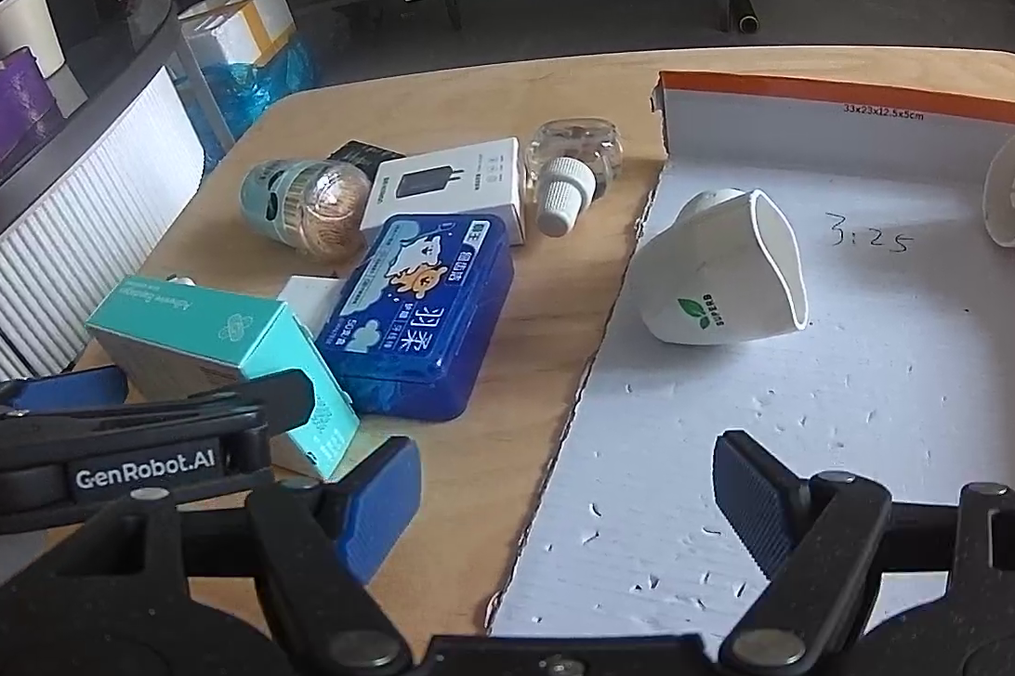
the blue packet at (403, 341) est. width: 2.5 inches
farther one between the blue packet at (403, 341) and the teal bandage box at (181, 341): the blue packet
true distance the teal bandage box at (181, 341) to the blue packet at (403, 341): 3.1 inches
